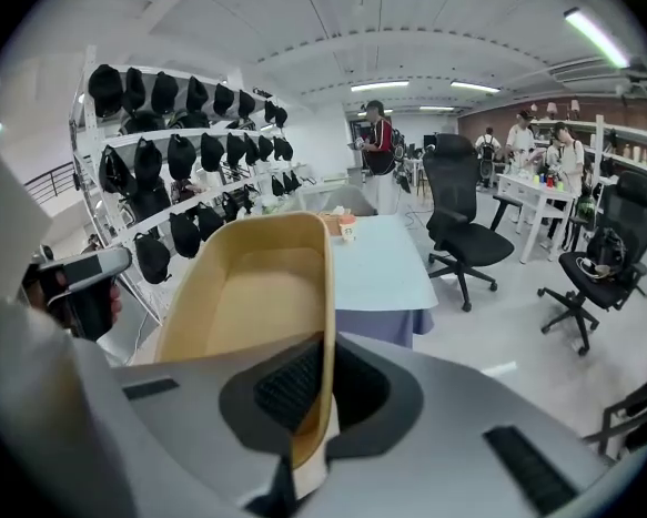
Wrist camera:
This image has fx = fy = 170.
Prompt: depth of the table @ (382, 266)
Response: 0.59 metres.

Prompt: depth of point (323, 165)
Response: 5.24 metres.

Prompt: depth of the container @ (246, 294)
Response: 0.18 metres.

